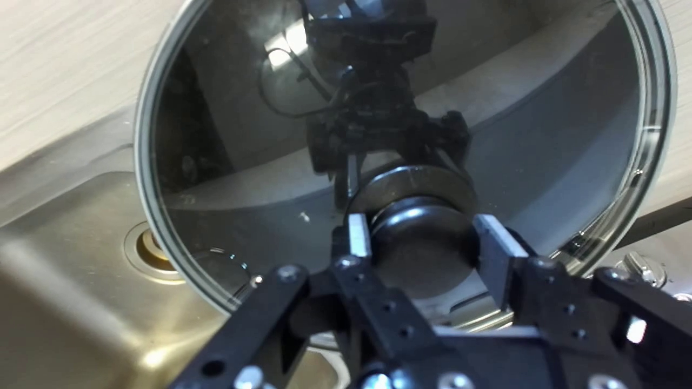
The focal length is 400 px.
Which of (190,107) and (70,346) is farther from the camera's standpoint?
(70,346)

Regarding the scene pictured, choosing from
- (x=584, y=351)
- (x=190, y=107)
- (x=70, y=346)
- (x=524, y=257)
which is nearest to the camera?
(x=584, y=351)

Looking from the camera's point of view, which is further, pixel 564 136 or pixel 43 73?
pixel 43 73

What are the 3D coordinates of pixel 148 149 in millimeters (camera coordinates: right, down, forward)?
(-90, -21, 179)

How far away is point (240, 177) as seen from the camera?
0.196 m

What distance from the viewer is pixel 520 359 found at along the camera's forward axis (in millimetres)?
89

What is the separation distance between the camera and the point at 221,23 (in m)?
0.156

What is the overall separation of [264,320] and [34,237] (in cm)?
62.0

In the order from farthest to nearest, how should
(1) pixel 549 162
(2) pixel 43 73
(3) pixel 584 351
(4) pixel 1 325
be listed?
(4) pixel 1 325, (2) pixel 43 73, (1) pixel 549 162, (3) pixel 584 351

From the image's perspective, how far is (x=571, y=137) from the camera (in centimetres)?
19.0

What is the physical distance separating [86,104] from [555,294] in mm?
292

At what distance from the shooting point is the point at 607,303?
11.5cm

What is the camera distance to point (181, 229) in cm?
20.2

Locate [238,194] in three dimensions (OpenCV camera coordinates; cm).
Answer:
(-5.5, -0.1, 20.1)

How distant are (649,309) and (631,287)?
0.034ft

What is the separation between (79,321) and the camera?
607 mm

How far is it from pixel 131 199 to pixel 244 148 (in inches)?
17.41

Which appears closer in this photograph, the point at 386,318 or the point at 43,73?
the point at 386,318

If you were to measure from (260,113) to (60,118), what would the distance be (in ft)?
0.584

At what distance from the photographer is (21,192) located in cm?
29.3

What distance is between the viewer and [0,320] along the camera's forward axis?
527mm

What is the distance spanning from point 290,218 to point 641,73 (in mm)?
174

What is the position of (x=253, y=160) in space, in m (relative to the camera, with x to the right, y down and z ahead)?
(-0.046, -0.017, 0.191)
